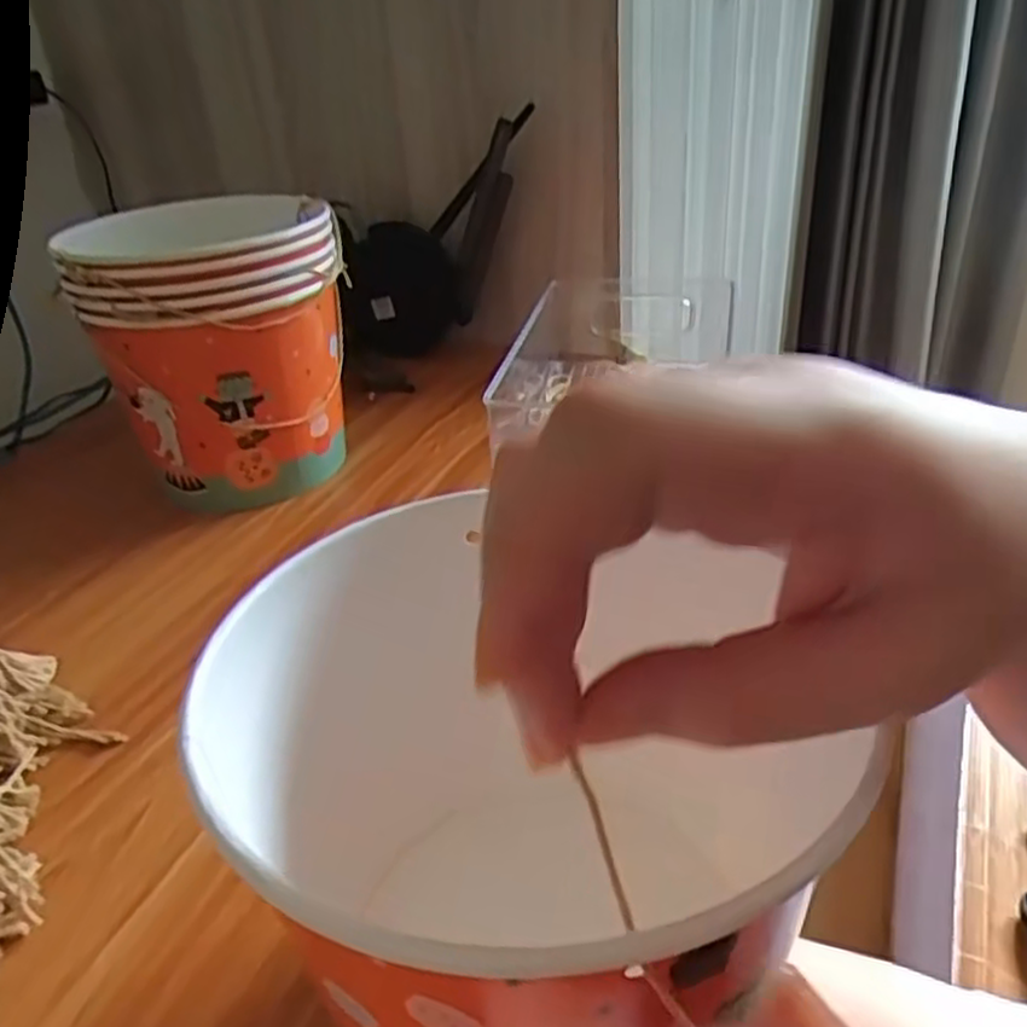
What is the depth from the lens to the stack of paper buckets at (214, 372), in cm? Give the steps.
Edge pixels: (208, 197), (208, 512)
True size across the view: about 20.9 cm
Size in pixels = 512 - 197 = 315 px
Focal length: about 840 px
Depth = focal length * true size / size in pixels = 840 * 20.9 / 315 = 55.7 cm
